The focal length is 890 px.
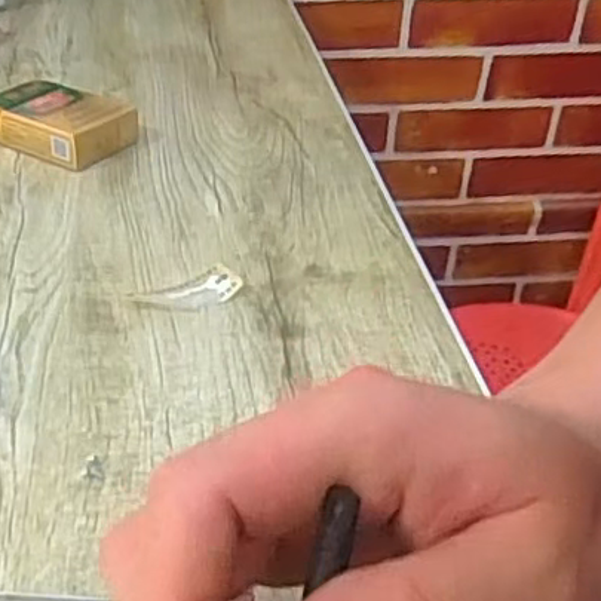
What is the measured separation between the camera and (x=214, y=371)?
361 millimetres

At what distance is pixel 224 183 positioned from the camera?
50.4cm

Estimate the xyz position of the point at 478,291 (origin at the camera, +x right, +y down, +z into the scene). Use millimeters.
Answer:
(259, -14, 1352)

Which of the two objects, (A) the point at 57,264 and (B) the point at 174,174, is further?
(B) the point at 174,174

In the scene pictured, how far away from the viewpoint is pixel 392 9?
1090 millimetres

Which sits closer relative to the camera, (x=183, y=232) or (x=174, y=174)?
(x=183, y=232)

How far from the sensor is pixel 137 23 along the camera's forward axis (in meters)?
0.748

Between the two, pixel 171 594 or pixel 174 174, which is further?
pixel 174 174

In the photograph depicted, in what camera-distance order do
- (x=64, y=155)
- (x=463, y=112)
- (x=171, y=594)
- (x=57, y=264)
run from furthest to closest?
1. (x=463, y=112)
2. (x=64, y=155)
3. (x=57, y=264)
4. (x=171, y=594)

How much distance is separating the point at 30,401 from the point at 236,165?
22.8 centimetres

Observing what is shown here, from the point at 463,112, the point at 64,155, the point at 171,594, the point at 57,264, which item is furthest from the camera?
the point at 463,112

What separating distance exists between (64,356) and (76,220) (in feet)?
0.397

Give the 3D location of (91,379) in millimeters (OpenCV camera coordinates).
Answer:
(-85, 32, 353)

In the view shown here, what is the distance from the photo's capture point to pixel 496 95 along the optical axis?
1.192m

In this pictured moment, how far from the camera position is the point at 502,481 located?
0.635 ft

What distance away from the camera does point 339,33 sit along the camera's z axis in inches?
42.86

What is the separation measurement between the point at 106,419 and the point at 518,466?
184 mm

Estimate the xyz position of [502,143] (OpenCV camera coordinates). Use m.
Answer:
(0.269, -0.214, 1.237)

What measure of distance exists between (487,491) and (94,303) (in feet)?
0.809

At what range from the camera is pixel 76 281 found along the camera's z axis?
1.351ft

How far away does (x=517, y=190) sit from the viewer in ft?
4.201

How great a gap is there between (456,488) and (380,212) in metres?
0.303

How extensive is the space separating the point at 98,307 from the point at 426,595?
0.827ft
